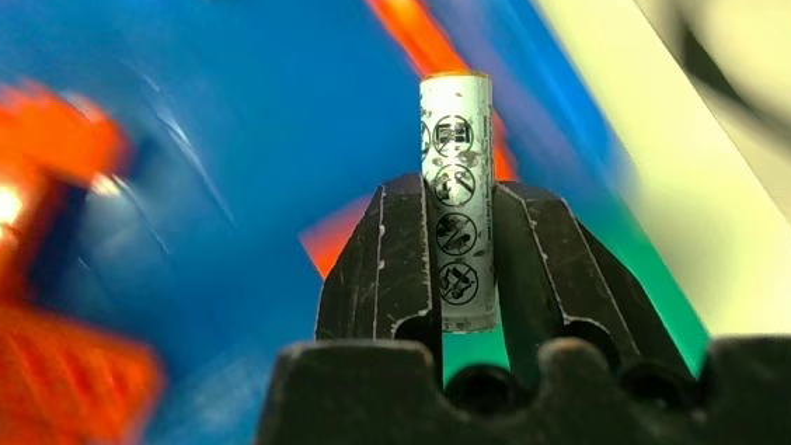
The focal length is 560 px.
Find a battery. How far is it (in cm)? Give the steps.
Location: (456, 98)
Endpoints: (455, 72), (463, 331)
Apparent size = sqrt((463 - 455)^2 + (331 - 72)^2) = 259 px
Actual size ≈ 4.8 cm
Depth = focal length * actual size / apparent size = 560 * 4.8 / 259 = 10.4 cm
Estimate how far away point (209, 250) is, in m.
0.186
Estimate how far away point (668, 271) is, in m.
0.220
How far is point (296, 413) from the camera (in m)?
0.054
